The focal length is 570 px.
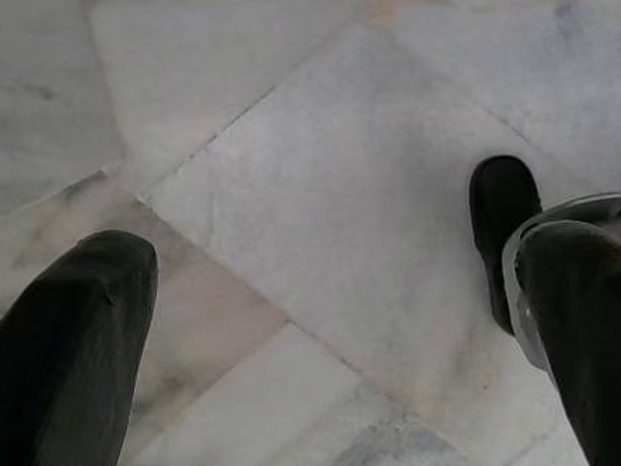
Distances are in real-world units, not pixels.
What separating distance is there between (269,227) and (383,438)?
28.4cm

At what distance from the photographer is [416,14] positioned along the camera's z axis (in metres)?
0.600

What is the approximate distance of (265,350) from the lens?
68.8 cm

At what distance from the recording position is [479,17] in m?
0.592

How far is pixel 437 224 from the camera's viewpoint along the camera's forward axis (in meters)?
0.633

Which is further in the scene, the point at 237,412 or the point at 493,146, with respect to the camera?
the point at 237,412

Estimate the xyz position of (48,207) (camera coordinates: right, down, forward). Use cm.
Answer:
(-32.5, -3.2, 70.5)

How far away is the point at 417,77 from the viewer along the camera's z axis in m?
0.611

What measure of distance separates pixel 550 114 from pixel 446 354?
286mm

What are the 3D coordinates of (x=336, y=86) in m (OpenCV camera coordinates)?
(0.029, -0.162, 0.625)

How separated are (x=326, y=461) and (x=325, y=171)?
1.150 ft

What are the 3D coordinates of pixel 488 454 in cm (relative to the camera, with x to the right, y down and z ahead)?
(20.6, 25.4, 66.7)

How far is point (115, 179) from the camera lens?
0.684 m

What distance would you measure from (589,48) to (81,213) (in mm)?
603

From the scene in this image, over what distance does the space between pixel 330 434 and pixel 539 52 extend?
1.610 feet

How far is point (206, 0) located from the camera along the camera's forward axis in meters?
0.631

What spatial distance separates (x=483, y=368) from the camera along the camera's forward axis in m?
0.651

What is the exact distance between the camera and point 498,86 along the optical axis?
60.1cm

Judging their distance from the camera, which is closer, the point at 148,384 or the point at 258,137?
the point at 258,137

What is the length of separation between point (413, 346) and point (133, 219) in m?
0.363

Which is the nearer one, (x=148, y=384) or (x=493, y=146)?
(x=493, y=146)
